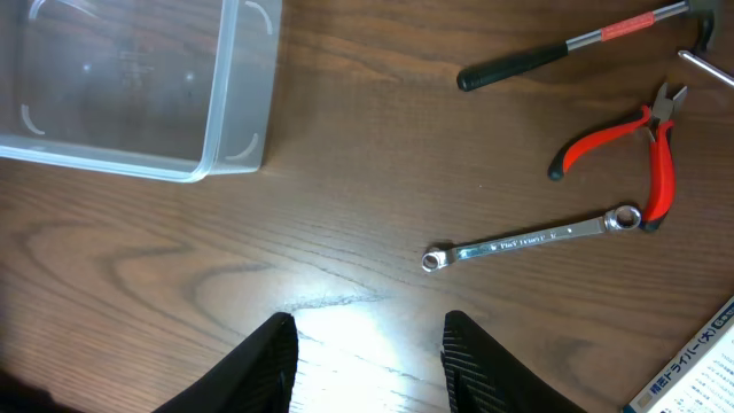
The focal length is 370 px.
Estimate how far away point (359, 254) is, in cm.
32.3
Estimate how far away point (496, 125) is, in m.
0.296
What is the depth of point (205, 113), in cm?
34.9
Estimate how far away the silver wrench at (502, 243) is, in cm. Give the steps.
Actual span ≈ 16.5 cm
Edge pixels: (423, 260), (640, 214)
Span in pixels = sqrt((640 - 423)^2 + (260 - 214)^2) = 222 px
Depth = focal length * actual span / span in pixels = 370 * 16.5 / 222 = 27.5 cm
